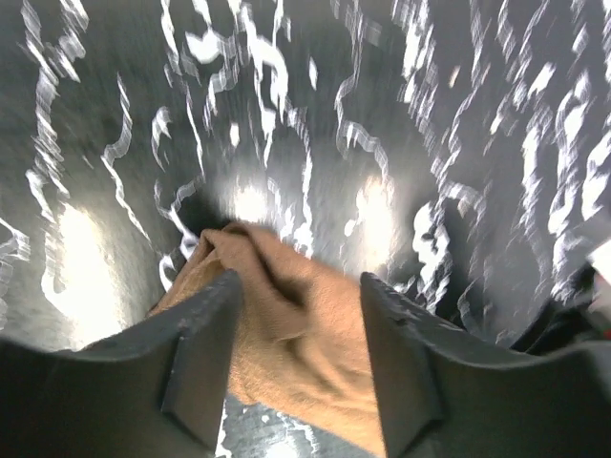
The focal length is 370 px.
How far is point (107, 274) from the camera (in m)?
0.194
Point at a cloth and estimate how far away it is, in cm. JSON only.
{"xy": [300, 360], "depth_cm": 20.4}
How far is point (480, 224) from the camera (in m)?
0.274
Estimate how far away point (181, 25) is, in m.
0.192
